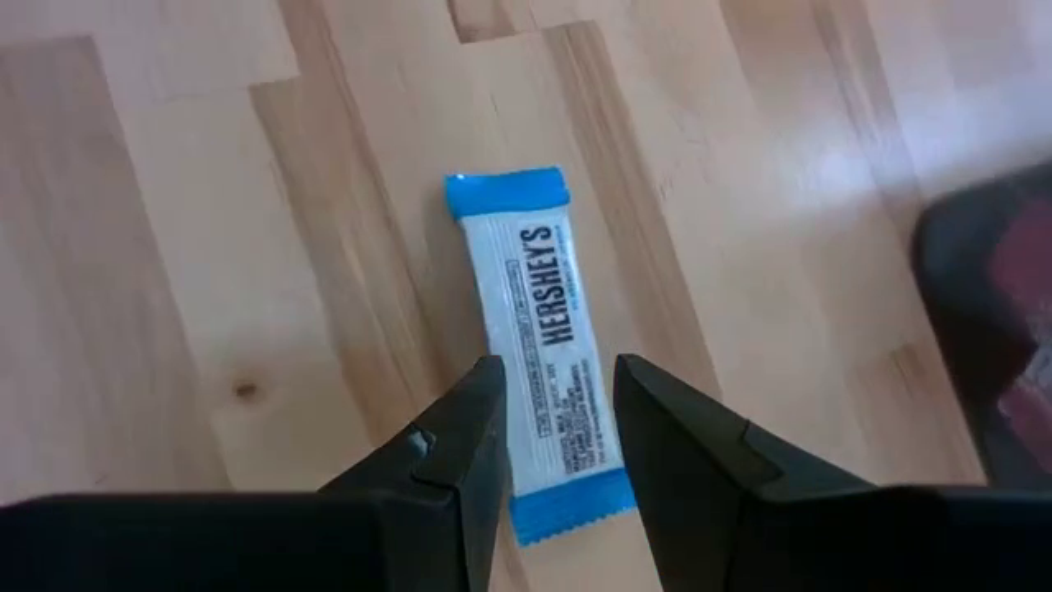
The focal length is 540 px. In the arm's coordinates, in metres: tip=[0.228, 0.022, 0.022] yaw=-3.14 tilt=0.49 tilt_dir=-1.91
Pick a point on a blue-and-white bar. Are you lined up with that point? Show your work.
Blue-and-white bar: at (543, 336)
Spot straight below the gripper: (545, 375)
Error right in the picture ≈ 0.000 m
Error up in the picture ≈ 0.009 m
Picture right, in the arm's axes = (cos(yaw), sin(yaw)) = (cos(-3.14), sin(-3.14)) = (-1.000, -0.002)
Picture up, in the arm's axes = (-sin(yaw), cos(yaw)) = (0.002, -1.000)
Move = error right × picture right + error up × picture up = 0.000 × (-1.000, -0.002) + 0.009 × (0.002, -1.000) = (0.000, -0.009) m
Target = tip + move = (0.228, 0.022) + (0.000, -0.009) = (0.228, 0.013) m
Distance to move = √(0.000² + (-0.009)²) = 0.009 m
Lined up (within 0.02 m)? 0.009 < 0.02, so yes
